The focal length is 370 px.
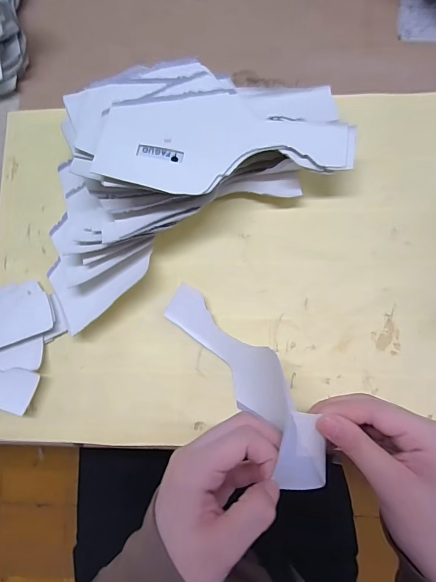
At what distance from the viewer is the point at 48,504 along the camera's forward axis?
101.6 centimetres

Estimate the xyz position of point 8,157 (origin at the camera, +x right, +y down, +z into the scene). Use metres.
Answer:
(-0.207, -0.131, 0.361)

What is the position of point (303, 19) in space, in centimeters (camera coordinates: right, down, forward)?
(8.4, -26.7, 36.0)

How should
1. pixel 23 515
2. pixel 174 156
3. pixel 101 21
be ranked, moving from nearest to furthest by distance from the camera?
1. pixel 174 156
2. pixel 101 21
3. pixel 23 515

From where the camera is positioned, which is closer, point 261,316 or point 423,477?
point 423,477

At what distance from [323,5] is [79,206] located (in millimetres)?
306

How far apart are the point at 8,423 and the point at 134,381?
0.118 meters

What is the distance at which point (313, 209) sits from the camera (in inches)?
12.99

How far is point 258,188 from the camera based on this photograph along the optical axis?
32.2cm

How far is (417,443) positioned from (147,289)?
236 millimetres

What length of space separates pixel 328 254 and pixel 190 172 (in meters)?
0.139

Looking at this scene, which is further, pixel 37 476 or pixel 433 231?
pixel 37 476

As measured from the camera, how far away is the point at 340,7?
0.354m

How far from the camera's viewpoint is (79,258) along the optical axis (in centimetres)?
31.8

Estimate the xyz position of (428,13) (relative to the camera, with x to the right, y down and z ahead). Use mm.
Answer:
(197, -260, 344)

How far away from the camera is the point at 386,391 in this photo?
1.001ft

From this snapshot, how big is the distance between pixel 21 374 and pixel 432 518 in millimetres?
318

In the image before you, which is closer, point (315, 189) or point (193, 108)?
point (193, 108)

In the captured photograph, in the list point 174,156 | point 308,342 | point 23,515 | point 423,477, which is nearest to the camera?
point 423,477

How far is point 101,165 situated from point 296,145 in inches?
6.00

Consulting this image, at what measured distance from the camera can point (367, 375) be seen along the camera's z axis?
0.308 metres

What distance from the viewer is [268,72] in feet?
1.154

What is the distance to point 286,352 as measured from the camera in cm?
31.8
